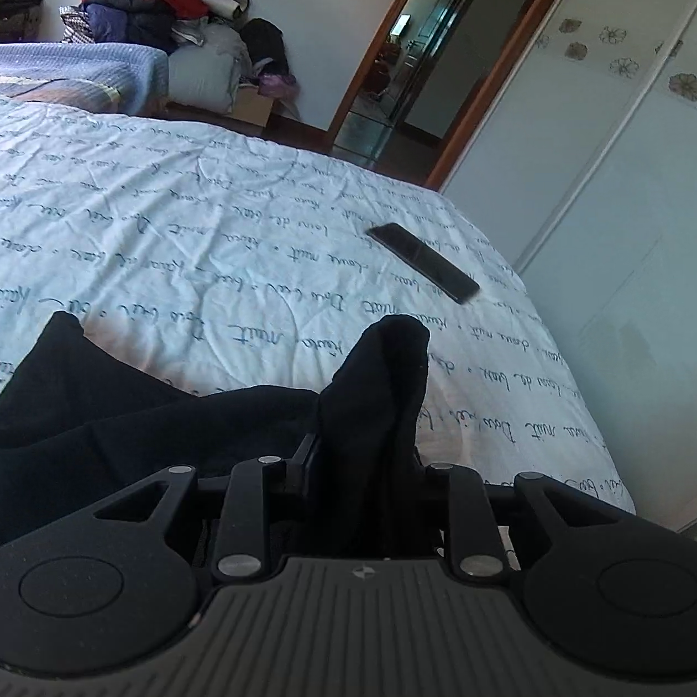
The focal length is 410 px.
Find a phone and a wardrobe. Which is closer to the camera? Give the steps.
Phone: pixel (422, 262), depth ≈ 53.9 cm
Wardrobe: pixel (670, 199), depth ≈ 61.4 cm
Comparison: 53.9 < 61.4
Answer: phone
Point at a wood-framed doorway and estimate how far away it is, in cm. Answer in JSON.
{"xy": [412, 72], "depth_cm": 366.1}
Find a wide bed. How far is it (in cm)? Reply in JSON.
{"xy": [200, 211], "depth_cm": 41.9}
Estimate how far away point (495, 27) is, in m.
2.966
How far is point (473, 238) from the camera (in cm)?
68.8
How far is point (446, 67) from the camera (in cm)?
336.9
